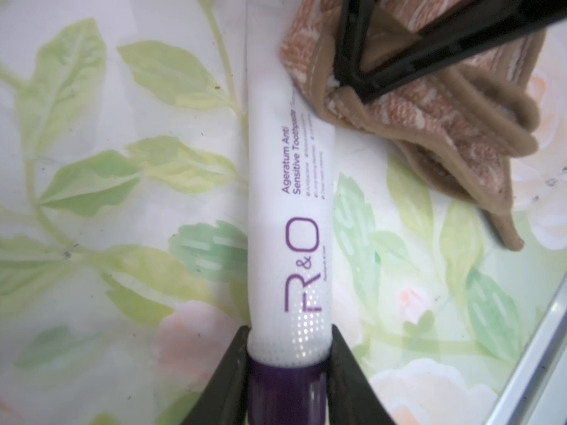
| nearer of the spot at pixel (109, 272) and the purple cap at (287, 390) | the purple cap at (287, 390) |
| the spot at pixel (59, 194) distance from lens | 9.5 cm |
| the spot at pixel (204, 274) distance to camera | 9.8 cm |
